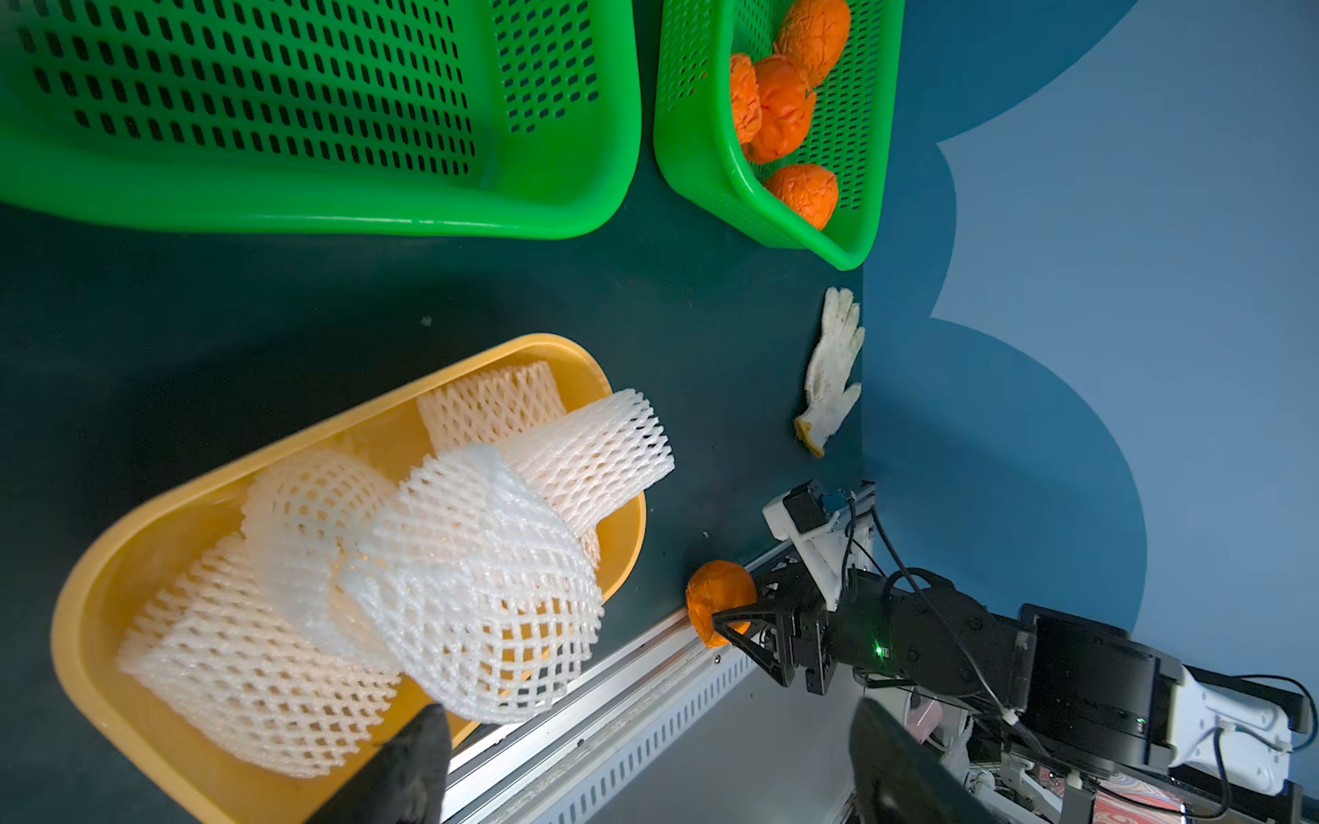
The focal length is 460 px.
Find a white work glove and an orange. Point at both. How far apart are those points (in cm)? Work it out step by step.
White work glove: at (831, 399), depth ~ 60.6 cm
Orange: at (804, 184), depth ~ 42.4 cm
Offset across the image ~ 19.5 cm
Depth offset = 60.6 - 42.4 = 18.2 cm
Straight-line distance = sqrt(offset across the image**2 + depth offset**2) = sqrt(19.5**2 + 18.2**2) = 26.7 cm
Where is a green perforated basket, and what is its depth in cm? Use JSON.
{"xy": [213, 115], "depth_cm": 19.6}
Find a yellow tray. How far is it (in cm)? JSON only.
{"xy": [130, 716], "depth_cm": 16.0}
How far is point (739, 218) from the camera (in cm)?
39.2
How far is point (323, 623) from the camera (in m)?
0.18
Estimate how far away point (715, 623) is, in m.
0.42
